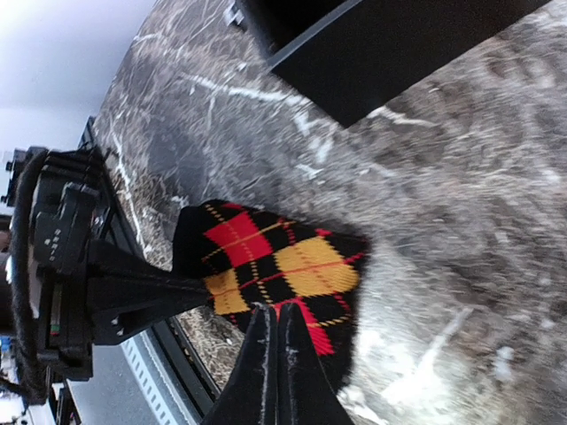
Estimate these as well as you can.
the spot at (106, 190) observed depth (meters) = 0.381
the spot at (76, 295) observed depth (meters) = 0.133
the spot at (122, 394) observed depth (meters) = 0.317
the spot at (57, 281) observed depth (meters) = 0.132
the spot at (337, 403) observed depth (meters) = 0.043
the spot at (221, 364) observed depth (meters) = 0.219
